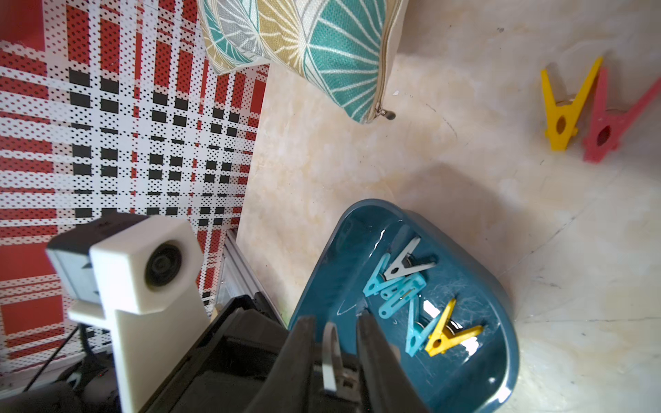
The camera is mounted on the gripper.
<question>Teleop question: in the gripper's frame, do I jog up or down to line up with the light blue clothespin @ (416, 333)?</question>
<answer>Down</answer>
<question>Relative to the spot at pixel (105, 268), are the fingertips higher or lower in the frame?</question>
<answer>Lower</answer>
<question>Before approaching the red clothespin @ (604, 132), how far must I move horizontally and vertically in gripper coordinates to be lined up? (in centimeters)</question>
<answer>Right by 16.5 cm, up by 6.0 cm</answer>
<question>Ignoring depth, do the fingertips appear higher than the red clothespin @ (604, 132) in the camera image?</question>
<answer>No</answer>
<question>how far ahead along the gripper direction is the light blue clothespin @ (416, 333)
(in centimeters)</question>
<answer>Roughly 8.7 cm</answer>
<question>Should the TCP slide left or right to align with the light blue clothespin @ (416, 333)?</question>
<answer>Right</answer>
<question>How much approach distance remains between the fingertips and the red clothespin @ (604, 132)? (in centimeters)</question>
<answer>Roughly 8.7 cm</answer>
